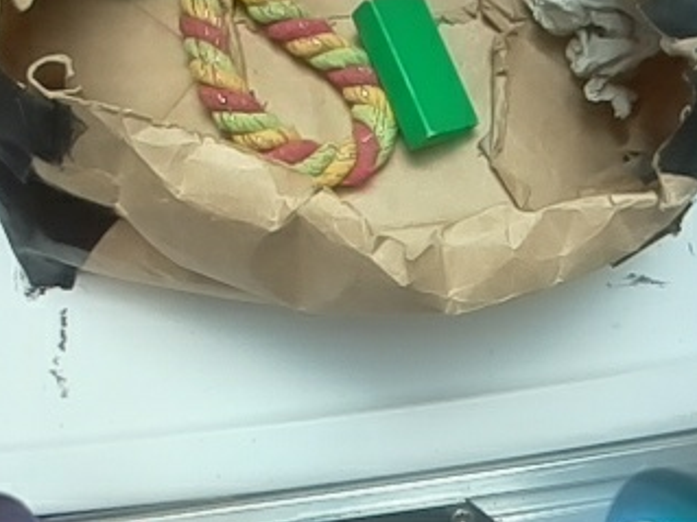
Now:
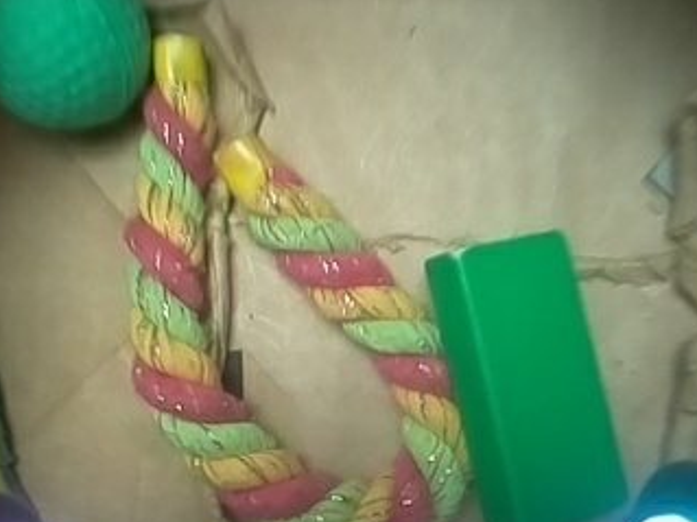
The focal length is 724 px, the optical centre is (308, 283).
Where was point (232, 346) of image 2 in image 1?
[250, 98]
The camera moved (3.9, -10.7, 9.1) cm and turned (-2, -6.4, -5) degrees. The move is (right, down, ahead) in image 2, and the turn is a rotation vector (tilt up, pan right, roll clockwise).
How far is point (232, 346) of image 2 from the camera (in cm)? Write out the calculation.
In image 1: (250, 98)
Lens distortion: small
With the camera's turn undone = (250, 98) rotated by (2, 6.4, 5) degrees = (348, 70)
Disparity in y = 70 − 346 = -276 px
Pixels from centre = 70 − 283 = -213 px
Depth = (focal length × move down − pixels from centre × move ahead) / disparity = (724 × (-10.7) − (-213) × 9.1) / (-276) = (-7746.8 − (-1938.3)) / (-276) = -5808.5 / (-276) = 21.0 cm
